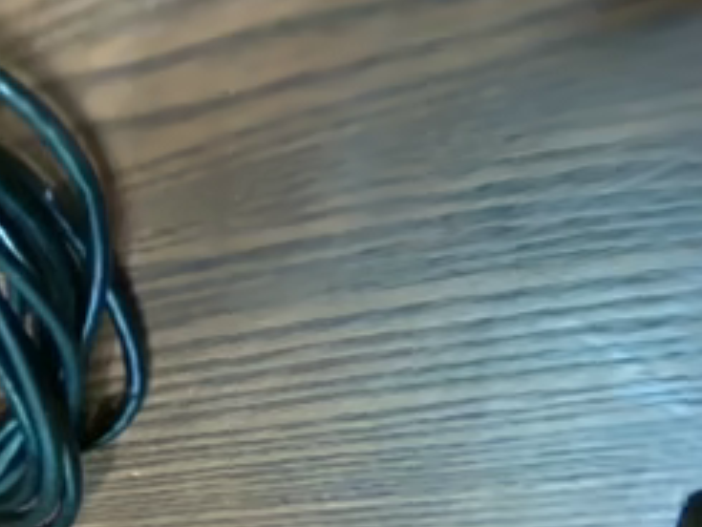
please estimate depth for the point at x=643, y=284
6.2 in
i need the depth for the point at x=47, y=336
6.9 in
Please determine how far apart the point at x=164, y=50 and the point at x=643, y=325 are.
3.6 in
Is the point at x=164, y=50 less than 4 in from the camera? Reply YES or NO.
NO
